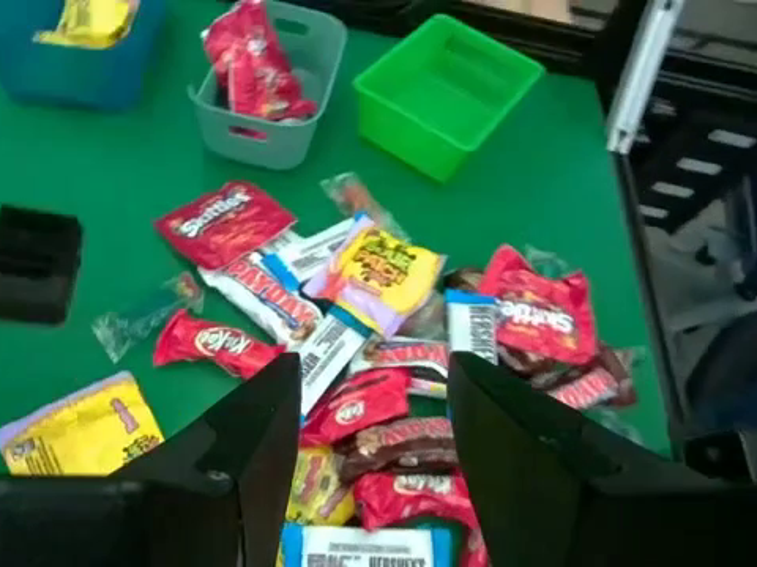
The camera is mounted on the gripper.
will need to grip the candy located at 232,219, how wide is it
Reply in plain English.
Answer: The true width of the candy located at 232,219 is 8.0 centimetres.
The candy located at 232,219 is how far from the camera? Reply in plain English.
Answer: From the lens, the candy located at 232,219 is about 38.0 centimetres away.
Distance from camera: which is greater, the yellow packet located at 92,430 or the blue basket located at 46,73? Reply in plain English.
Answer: Of the yellow packet located at 92,430 and the blue basket located at 46,73, the more remote from the camera is the blue basket.
